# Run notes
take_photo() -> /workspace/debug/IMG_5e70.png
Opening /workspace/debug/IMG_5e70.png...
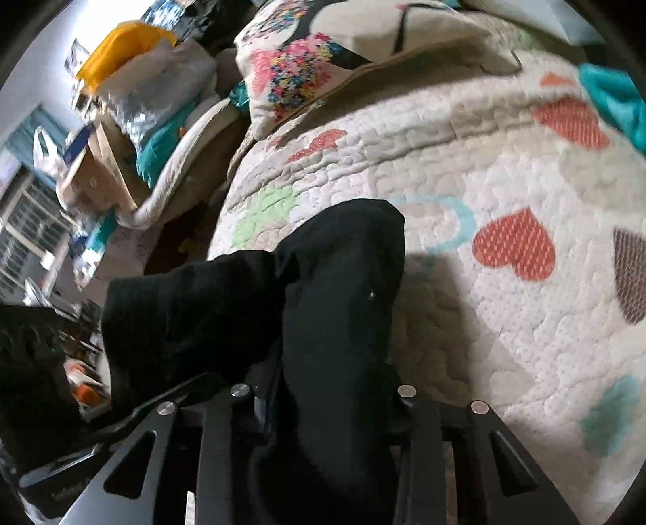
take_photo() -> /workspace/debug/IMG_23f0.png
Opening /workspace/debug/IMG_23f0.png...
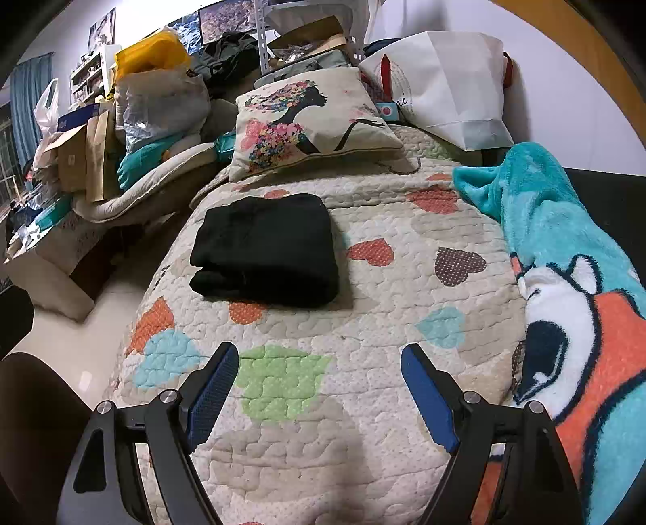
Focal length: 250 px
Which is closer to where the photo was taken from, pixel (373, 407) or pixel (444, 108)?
Pixel (373, 407)
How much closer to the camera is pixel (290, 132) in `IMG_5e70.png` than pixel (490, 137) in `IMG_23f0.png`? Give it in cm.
6.2 cm
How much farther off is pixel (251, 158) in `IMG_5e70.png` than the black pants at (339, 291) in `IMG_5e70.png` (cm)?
29.0 cm
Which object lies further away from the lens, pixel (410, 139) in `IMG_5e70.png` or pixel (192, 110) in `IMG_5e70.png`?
Pixel (192, 110) in `IMG_5e70.png`
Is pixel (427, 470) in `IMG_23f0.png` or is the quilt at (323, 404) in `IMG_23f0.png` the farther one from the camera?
The quilt at (323, 404) in `IMG_23f0.png`
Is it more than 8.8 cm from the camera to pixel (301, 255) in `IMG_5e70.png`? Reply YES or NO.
YES
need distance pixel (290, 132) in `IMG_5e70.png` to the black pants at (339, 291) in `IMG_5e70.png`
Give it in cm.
34.2 cm
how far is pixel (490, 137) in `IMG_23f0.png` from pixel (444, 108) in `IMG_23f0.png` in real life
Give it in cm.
12.9 cm
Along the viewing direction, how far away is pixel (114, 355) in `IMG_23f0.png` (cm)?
63.6 cm
